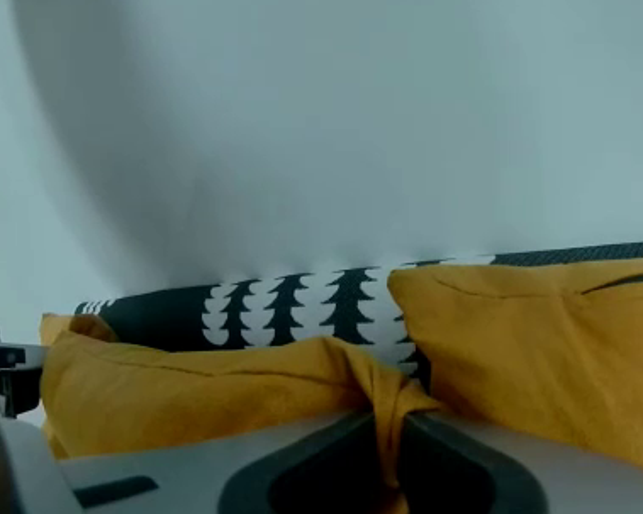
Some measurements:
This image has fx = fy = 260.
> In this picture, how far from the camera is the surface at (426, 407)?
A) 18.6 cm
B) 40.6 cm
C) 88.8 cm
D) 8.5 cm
D
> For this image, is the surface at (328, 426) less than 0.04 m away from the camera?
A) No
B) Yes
A
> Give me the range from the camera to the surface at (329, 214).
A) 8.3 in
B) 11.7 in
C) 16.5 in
A
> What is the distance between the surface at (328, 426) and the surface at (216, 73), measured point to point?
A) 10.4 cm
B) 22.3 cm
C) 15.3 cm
B
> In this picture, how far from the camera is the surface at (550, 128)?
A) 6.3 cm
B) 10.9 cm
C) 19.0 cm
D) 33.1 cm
B
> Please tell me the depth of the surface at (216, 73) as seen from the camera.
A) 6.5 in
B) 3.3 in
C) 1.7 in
A
